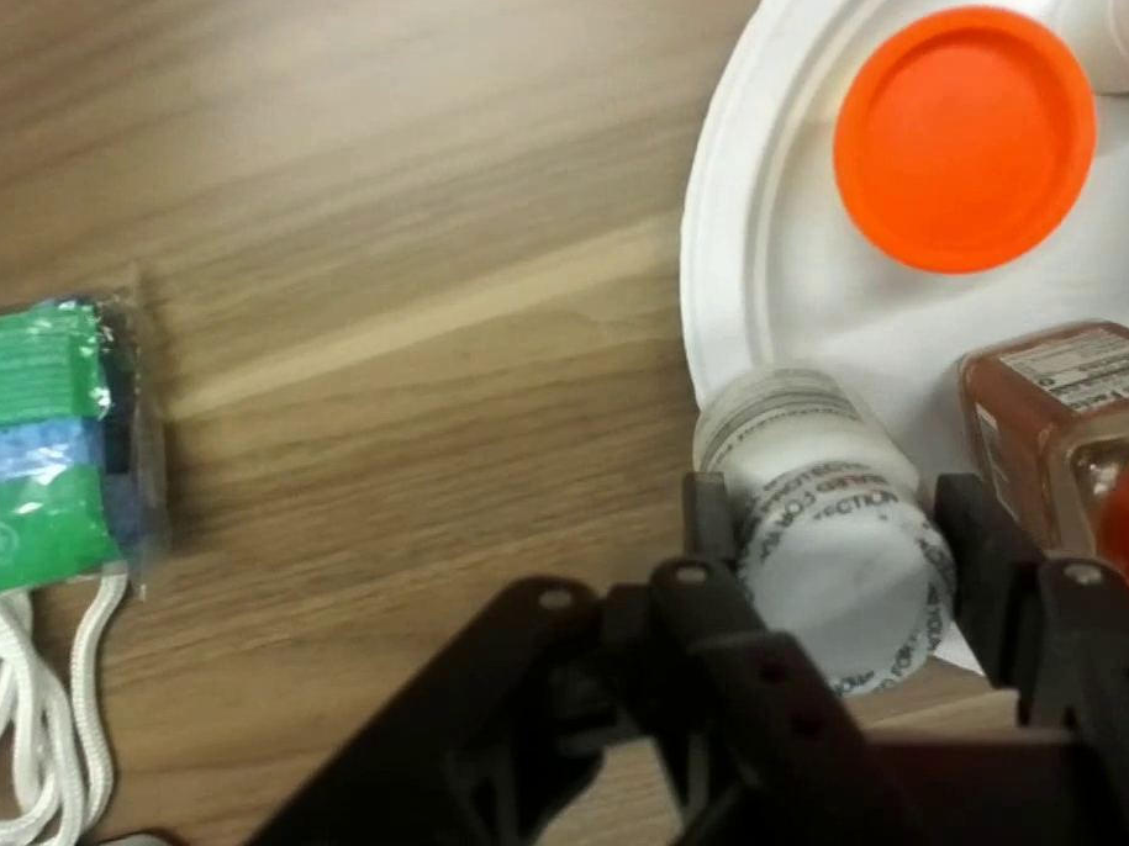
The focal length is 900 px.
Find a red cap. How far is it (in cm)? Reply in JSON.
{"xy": [965, 126], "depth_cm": 18.0}
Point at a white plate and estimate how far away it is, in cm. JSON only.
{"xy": [795, 292], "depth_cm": 23.9}
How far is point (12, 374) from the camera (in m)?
0.228
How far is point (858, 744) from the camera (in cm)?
8.6
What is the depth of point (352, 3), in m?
0.228
